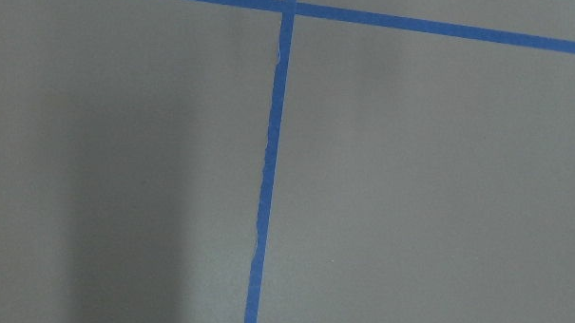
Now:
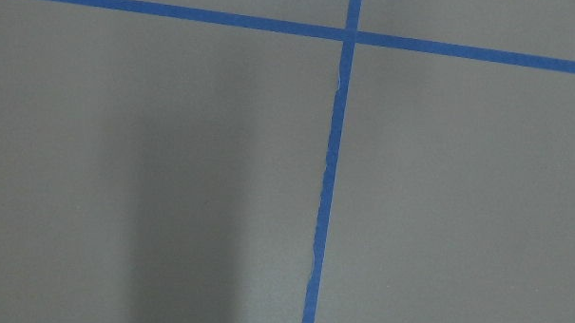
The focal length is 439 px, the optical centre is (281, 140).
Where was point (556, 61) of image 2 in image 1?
[495, 32]
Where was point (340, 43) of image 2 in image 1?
[279, 15]
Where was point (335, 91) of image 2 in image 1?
[276, 65]
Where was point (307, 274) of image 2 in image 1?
[250, 252]
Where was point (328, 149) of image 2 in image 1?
[269, 125]
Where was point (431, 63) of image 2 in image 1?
[372, 35]
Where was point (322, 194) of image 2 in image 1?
[264, 171]
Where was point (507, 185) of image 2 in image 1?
[449, 157]
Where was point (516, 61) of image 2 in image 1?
[456, 32]
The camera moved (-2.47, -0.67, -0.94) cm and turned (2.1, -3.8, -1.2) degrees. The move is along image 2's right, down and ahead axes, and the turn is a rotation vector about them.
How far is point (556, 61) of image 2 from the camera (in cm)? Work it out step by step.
Match in image 1: (495, 32)
Lens distortion: small
Corrected for the turn = (495, 32) rotated by (-2.1, 3.8, 1.2) degrees = (532, 50)
Parallax in x = 532 − 556 = -24 px
Pixels from centre = 532 − 281 = 251 px
Depth = (focal length × move right − pixels from centre × move ahead) ÷ parallax = (439 × (-2.47) − 251 × (-0.94)) ÷ (-24) = (-1084.33 − (-235.94)) ÷ (-24) = -848.39 ÷ (-24) = 35.3 cm
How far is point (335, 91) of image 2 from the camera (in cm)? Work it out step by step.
Match in image 1: (276, 65)
Lens distortion: small
Corrected for the turn = (276, 65) rotated by (-2.1, 3.8, 1.2) degrees = (306, 82)
Parallax in x = 306 − 335 = -29 px
Pixels from centre = 306 − 281 = 25 px
Depth = (focal length × move right − pixels from centre × move ahead) ÷ parallax = (439 × (-2.47) − 25 × (-0.94)) ÷ (-29) = (-1084.33 − (-23.5)) ÷ (-29) = -1060.83 ÷ (-29) = 36.6 cm
